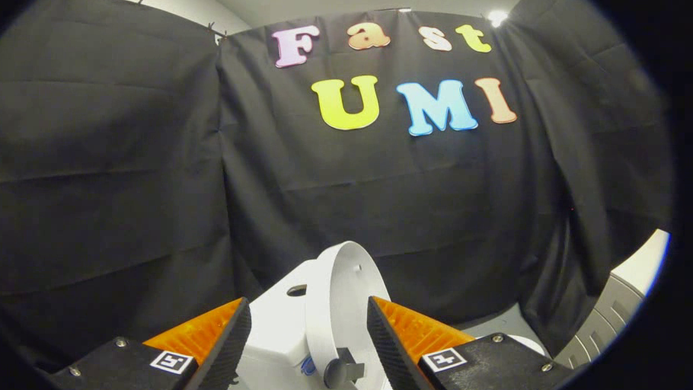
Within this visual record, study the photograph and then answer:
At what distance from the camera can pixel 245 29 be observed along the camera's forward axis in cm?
222.5

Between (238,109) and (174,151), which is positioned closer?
(174,151)

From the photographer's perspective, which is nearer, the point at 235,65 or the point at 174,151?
the point at 174,151

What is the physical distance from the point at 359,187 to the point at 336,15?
129.0 cm

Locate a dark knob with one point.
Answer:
(341,373)

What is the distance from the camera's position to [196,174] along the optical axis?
3.010 feet

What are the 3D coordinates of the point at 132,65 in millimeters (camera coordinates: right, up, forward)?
(-885, 658, 619)

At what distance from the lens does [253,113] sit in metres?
1.09

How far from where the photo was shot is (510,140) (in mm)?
1056

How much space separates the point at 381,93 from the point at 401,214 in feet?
2.15

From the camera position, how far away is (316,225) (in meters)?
1.05

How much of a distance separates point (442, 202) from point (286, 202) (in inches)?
26.94

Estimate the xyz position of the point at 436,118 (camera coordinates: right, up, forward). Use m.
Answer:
(0.434, 0.408, 1.075)

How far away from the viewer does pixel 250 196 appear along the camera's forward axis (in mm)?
1050

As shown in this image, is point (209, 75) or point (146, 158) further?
point (209, 75)

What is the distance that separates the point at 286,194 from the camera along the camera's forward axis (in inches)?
41.78

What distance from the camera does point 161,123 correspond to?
2.555 ft

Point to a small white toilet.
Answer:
[276,346]

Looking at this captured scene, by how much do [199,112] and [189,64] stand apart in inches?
14.36
